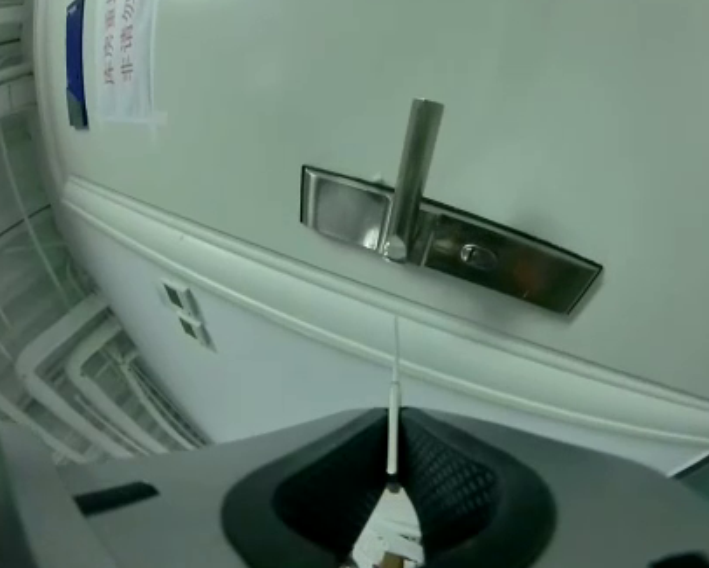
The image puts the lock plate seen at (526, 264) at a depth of twenty-three centimetres.
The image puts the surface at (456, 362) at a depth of thirty-three centimetres.
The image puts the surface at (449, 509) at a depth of six centimetres.
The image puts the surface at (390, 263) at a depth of thirty centimetres.
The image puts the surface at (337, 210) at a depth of twenty-eight centimetres.
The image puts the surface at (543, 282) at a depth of twenty-three centimetres.
